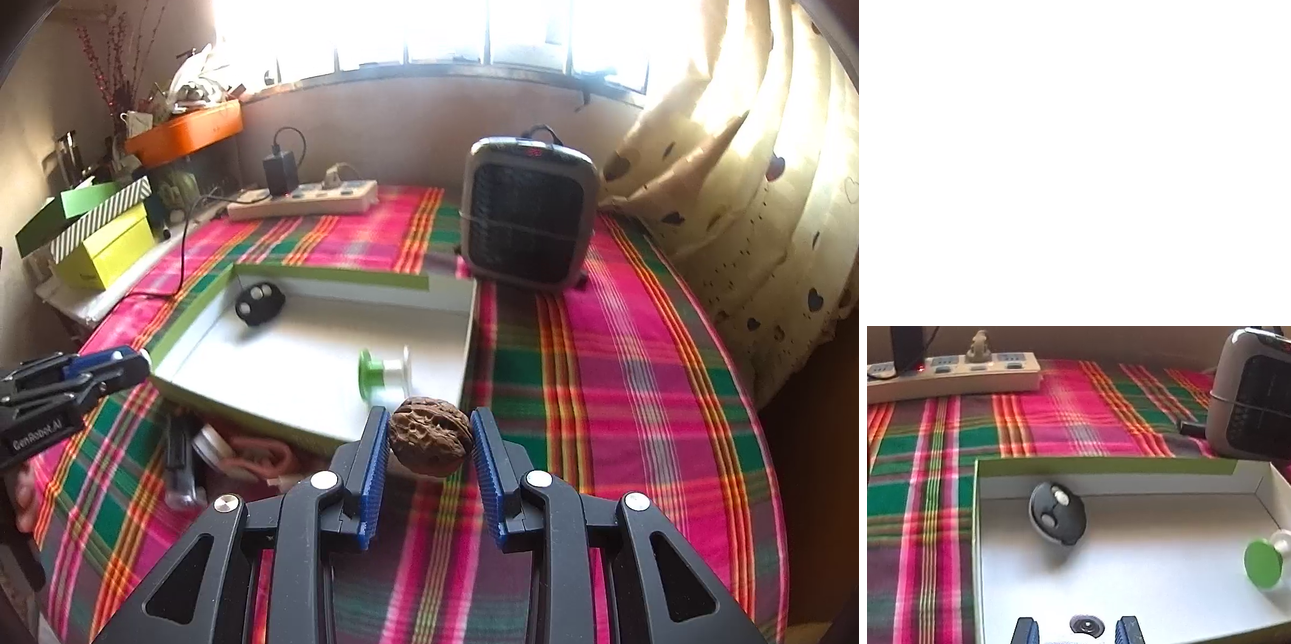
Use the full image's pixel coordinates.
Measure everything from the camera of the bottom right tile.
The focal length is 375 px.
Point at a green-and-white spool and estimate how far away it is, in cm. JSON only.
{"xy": [1269, 560], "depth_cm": 21.4}
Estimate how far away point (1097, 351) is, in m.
0.544
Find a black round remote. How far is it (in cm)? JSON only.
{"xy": [1057, 514], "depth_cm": 22.8}
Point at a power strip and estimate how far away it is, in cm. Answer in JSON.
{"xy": [936, 378], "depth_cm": 36.3}
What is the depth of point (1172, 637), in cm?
19.5
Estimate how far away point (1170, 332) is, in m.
0.533
